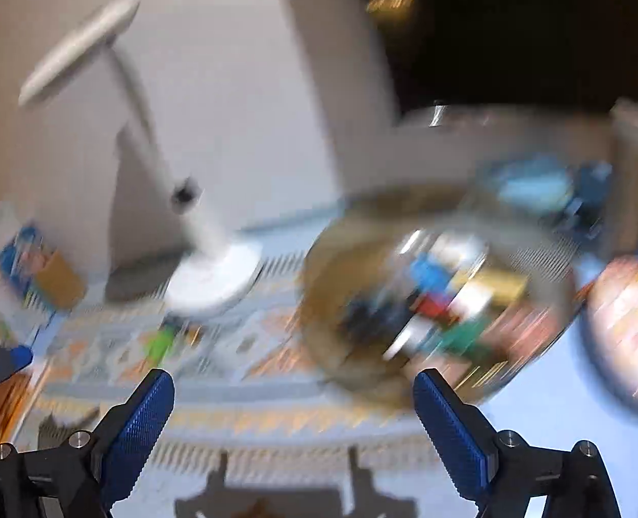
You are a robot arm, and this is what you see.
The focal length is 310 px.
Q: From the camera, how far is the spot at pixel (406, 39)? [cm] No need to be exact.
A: 26
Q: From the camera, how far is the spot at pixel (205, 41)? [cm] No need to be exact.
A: 34
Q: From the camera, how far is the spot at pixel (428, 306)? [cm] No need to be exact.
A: 28
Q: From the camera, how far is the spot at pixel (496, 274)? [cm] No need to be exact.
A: 30
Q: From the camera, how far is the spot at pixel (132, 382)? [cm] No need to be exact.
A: 32
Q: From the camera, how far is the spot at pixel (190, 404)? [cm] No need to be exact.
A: 28
